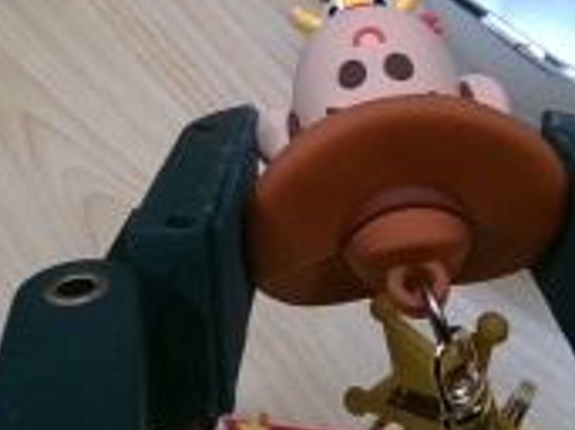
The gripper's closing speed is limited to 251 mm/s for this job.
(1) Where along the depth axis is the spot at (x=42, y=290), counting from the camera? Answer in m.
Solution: 0.073 m
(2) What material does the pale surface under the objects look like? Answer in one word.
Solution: Wood
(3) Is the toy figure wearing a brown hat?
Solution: Yes, the toy figure is wearing a brown hat.
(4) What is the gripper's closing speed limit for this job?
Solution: 251 mm/s
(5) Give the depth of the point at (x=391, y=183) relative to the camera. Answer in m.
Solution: 0.090 m
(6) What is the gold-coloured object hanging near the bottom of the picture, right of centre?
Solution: A star-shaped badge charm
